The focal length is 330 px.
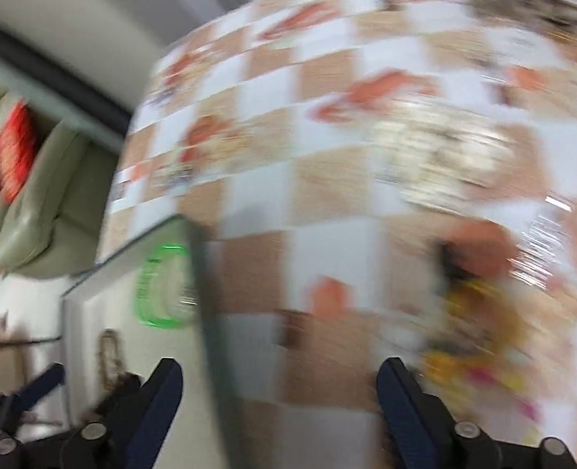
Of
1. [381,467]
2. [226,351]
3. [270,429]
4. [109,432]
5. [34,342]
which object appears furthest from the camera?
[34,342]

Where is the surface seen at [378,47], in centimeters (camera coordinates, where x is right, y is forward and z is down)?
(8.8, 28.2, -18.6)

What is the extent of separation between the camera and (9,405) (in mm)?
154

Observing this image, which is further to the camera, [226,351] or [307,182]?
[307,182]

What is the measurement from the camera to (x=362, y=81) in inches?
10.84

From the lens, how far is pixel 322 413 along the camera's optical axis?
19.2 centimetres

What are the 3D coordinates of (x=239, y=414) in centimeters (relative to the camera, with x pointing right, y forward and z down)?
(-3.6, 21.6, 13.0)

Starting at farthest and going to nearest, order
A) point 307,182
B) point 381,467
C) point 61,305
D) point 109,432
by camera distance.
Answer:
point 61,305 > point 307,182 > point 381,467 > point 109,432

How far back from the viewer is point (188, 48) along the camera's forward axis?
0.45m

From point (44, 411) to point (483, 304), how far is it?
2058mm

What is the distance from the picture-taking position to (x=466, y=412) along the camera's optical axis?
6.02 inches

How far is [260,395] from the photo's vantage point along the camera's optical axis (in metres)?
0.22

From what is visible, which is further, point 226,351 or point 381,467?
point 226,351

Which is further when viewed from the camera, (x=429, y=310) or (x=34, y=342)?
(x=34, y=342)

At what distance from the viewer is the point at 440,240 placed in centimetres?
19.9

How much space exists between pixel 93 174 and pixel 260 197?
0.99 meters

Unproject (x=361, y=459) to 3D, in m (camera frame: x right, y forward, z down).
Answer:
(0.047, 0.169, 0.138)

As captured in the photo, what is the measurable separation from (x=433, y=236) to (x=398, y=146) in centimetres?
7.6

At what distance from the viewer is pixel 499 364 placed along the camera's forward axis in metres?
0.15

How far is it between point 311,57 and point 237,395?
32.6 centimetres

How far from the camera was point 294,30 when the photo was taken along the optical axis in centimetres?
34.7

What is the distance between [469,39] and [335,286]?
0.26 meters

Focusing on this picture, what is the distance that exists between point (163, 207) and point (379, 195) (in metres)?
0.22
